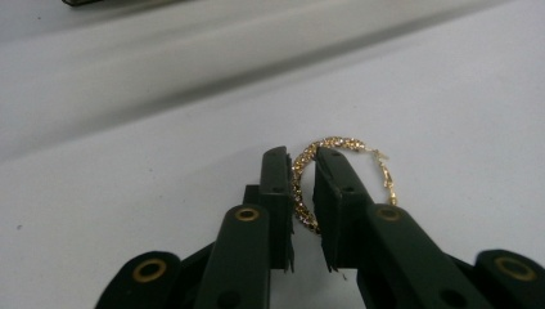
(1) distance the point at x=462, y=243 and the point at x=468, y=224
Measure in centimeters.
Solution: 0.9 centimeters
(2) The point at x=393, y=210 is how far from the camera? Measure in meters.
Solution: 0.071 meters
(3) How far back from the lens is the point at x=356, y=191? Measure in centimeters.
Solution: 7.4 centimeters
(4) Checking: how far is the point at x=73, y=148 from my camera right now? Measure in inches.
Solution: 4.7 inches
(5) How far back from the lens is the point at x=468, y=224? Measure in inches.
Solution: 4.4 inches
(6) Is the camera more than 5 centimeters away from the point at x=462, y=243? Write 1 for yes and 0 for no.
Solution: 1
